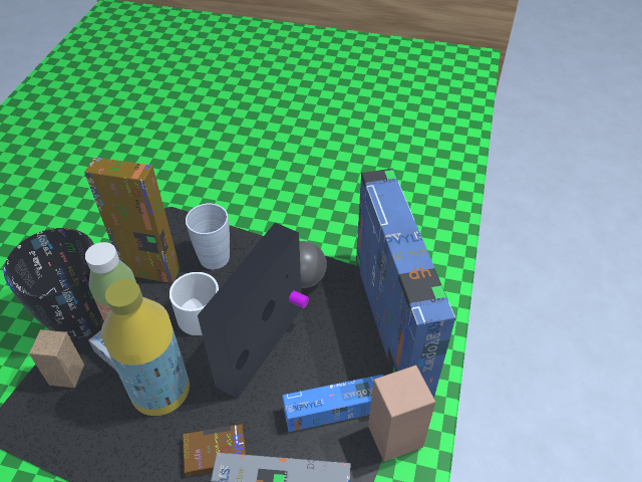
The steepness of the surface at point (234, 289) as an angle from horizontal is 0 degrees.
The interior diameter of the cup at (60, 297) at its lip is 0.091m.
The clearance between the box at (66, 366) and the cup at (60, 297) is 0.016m.
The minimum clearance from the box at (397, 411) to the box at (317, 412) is 0.009m.
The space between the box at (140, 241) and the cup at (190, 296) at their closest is 0.035m.
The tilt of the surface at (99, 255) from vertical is 90 degrees.
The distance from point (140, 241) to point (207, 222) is 0.092m.
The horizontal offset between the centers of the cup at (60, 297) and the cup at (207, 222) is 0.176m.
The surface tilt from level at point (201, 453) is 0 degrees.
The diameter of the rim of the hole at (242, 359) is 0.024m.
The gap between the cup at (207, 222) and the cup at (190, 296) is 0.038m.
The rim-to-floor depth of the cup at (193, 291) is 0.044m.
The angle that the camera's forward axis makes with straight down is 41 degrees.
